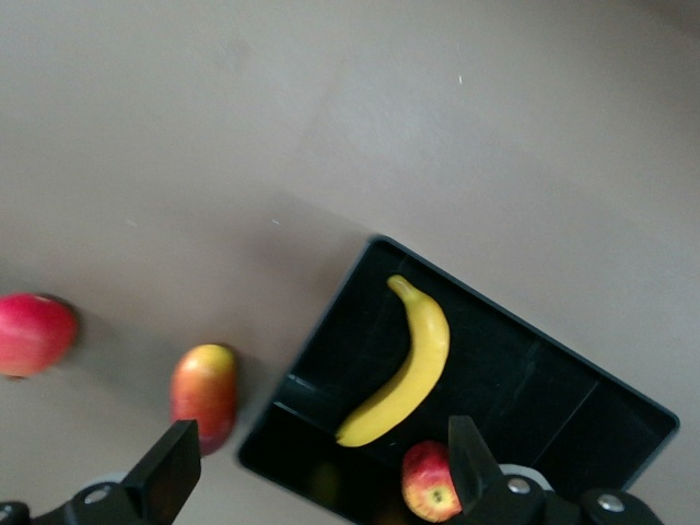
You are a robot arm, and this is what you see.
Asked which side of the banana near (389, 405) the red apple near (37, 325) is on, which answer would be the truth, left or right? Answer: left
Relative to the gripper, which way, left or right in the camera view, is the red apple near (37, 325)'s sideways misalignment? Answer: left
